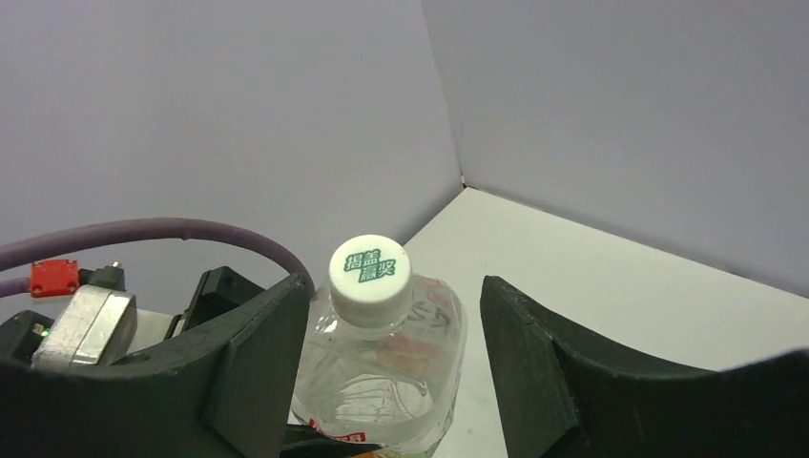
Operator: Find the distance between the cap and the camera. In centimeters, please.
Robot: Approx. 14.5 cm
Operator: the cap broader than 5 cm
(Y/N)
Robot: N
